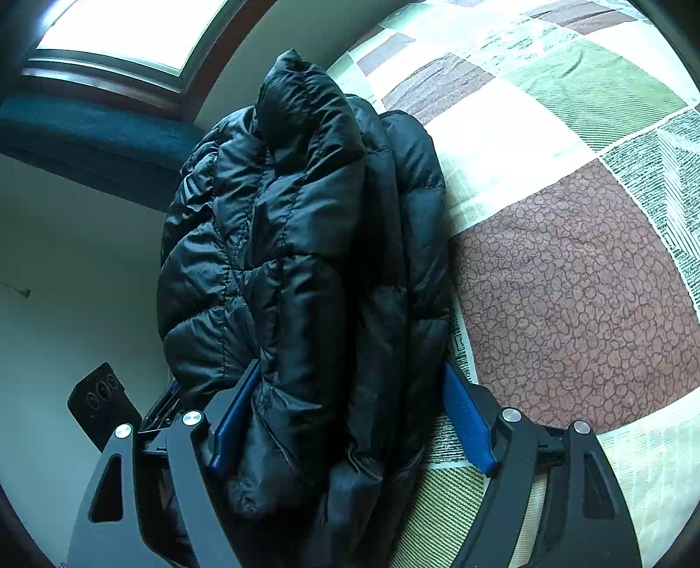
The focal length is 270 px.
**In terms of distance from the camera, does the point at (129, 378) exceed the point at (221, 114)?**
Yes.

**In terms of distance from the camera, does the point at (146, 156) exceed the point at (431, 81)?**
Yes.

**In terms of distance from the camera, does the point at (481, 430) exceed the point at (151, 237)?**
No.

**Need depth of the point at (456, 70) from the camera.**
16.8 centimeters.

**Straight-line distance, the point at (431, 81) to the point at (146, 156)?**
79.3 centimeters.

